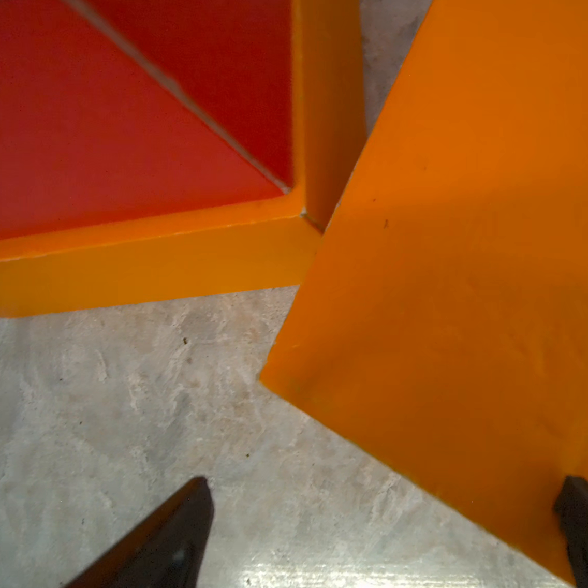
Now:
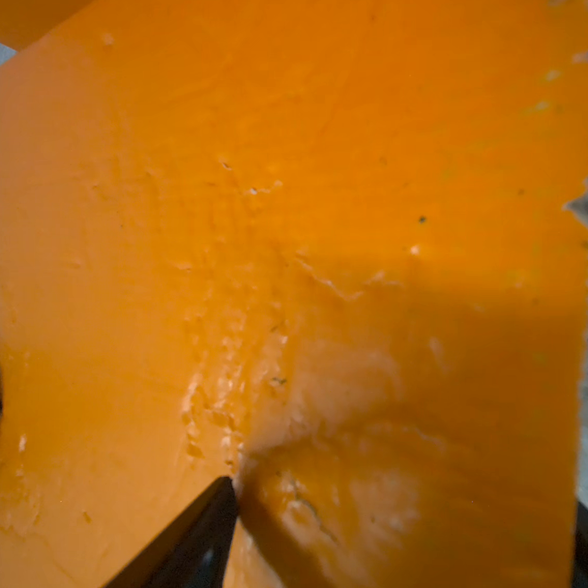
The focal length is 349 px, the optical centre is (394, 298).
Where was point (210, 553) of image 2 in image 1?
on the gripper
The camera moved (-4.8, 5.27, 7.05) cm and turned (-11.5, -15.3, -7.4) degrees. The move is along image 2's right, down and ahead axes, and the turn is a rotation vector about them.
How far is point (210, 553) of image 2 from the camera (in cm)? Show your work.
In image 1: it moves with the camera, so can't triangulate
Depth by eye ≈ 8.0 cm
